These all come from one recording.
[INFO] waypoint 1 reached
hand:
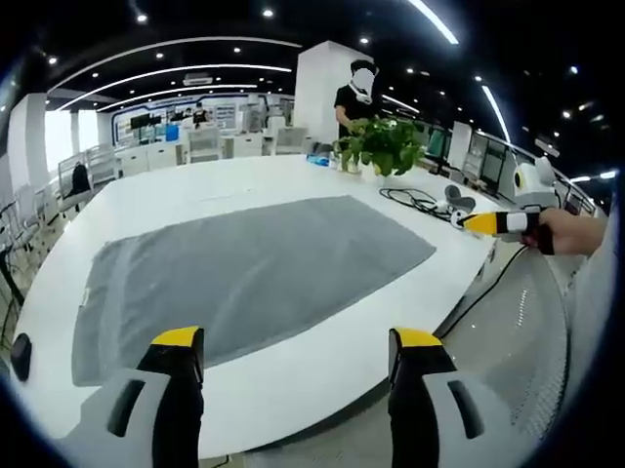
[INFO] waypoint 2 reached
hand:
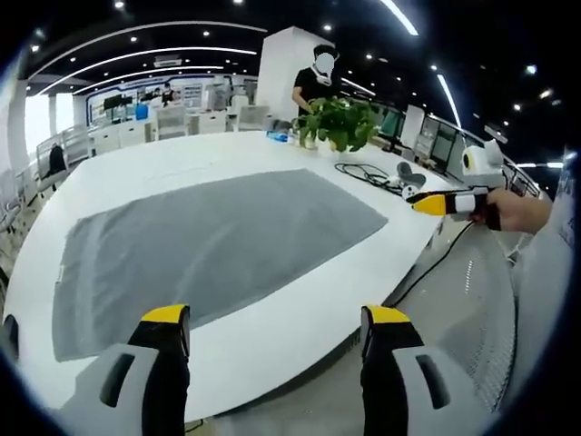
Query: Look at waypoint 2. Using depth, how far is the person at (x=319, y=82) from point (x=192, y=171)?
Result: roughly 158.6cm
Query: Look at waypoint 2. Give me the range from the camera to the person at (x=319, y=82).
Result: roughly 143.9cm
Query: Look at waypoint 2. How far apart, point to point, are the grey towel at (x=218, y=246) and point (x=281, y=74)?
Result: roughly 362.3cm
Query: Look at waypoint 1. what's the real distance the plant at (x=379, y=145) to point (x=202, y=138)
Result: roughly 244.7cm
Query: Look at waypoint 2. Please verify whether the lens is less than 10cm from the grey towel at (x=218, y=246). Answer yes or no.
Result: no
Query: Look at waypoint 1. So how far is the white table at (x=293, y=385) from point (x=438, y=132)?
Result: roughly 213.8cm
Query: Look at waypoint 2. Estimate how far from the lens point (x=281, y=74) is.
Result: roughly 272.3cm
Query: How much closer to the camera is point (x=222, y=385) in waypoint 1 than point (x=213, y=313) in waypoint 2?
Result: 4.2cm
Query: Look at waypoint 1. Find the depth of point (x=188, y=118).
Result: roughly 263.0cm
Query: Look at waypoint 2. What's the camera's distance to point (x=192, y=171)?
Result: roughly 52.4cm
